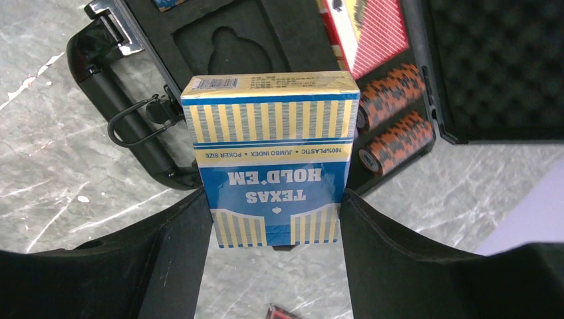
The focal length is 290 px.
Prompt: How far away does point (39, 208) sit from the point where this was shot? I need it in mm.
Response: That's 235mm.

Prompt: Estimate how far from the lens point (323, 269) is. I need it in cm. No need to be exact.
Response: Maybe 38cm.

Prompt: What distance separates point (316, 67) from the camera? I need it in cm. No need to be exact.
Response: Its depth is about 23cm.

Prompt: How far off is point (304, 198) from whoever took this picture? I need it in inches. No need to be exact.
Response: Approximately 5in.

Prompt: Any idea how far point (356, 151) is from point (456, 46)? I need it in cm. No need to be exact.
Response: My estimate is 13cm.

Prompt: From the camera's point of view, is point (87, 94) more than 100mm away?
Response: yes

